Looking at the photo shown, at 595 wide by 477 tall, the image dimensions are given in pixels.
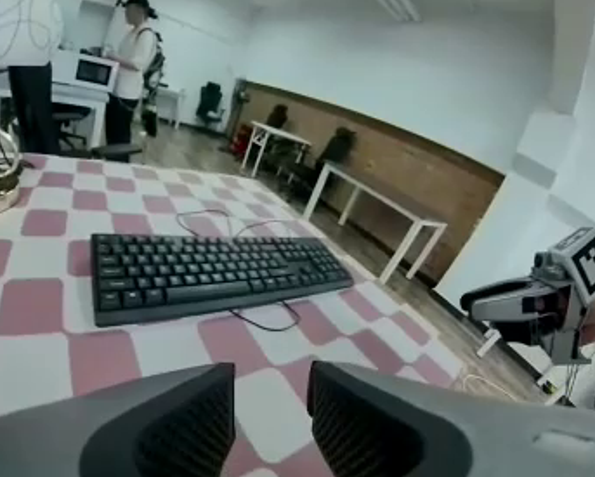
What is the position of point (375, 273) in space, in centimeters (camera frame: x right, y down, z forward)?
(79.6, 35.5, 263.9)

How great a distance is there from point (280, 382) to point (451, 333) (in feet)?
8.153

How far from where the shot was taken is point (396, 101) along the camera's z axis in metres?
2.996

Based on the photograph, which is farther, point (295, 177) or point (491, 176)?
point (295, 177)

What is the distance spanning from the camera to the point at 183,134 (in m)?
4.832

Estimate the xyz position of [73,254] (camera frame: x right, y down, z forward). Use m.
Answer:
(-0.306, 0.023, 0.293)

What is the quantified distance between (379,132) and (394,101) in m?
0.443

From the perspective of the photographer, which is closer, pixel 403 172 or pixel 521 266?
pixel 521 266

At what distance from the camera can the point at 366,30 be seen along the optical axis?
123.33 inches

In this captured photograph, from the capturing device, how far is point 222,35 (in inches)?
193.29

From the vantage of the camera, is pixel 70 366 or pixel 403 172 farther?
pixel 403 172

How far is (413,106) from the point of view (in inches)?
112.22

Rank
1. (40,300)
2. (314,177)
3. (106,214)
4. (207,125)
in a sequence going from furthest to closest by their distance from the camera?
(207,125)
(314,177)
(106,214)
(40,300)

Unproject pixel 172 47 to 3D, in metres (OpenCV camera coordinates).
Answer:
(-2.615, -4.084, 4.513)

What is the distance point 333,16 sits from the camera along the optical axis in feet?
11.374

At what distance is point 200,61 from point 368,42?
12.718 feet

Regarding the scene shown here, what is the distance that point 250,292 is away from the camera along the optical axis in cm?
36.8

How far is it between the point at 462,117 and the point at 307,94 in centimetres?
244.5

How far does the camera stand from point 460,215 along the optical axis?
263.4cm

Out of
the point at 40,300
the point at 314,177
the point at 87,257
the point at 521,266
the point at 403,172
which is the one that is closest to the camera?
the point at 40,300

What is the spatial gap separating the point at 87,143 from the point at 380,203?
3613 mm

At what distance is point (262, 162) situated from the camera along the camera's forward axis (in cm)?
445.7

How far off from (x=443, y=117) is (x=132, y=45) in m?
3.199
